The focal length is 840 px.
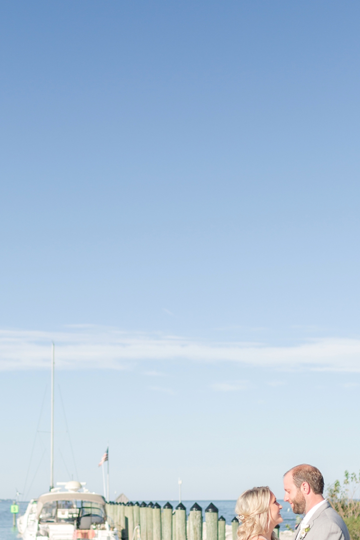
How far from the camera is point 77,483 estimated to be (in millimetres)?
33947

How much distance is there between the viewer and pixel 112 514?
41.8m

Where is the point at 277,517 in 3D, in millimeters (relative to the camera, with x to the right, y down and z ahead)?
(586, 1502, 4953)

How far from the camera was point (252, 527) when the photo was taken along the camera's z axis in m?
4.86

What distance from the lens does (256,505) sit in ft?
16.0

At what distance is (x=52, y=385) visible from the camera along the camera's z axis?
45.6 m

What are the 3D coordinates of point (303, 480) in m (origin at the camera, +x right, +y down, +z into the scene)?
(0.76, 1.30, 5.06)

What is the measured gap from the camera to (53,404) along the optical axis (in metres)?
45.1

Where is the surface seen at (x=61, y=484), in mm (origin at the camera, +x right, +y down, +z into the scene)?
(-4855, 8881, 33679)

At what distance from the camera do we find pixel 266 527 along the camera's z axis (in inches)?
191

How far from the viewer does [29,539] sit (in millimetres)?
31423

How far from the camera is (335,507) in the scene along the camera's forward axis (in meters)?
21.0
